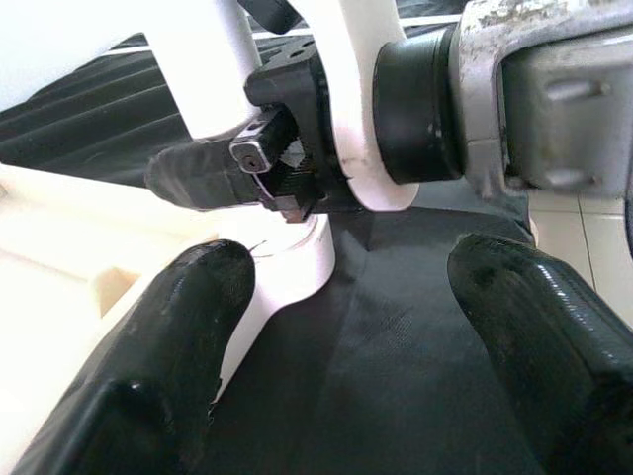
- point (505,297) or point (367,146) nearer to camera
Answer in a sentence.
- Weighing point (505,297) against point (367,146) for camera distance, the nearer is point (505,297).
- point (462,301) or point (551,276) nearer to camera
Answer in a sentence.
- Weighing point (462,301) against point (551,276) for camera distance, the nearer is point (551,276).
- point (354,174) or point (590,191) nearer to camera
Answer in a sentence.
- Weighing point (354,174) against point (590,191) for camera distance, the nearer is point (590,191).
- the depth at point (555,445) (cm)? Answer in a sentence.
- Point (555,445) has a depth from the camera of 6.4 centimeters.
